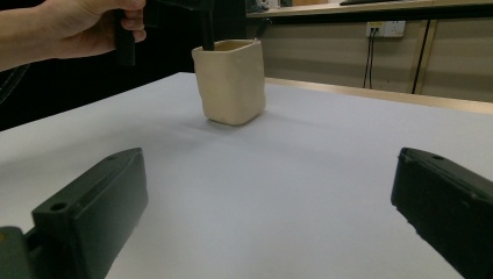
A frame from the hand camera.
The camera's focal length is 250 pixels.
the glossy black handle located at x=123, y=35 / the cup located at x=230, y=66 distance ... 14 cm
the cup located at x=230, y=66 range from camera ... 32 cm
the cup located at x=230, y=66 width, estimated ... 10 cm
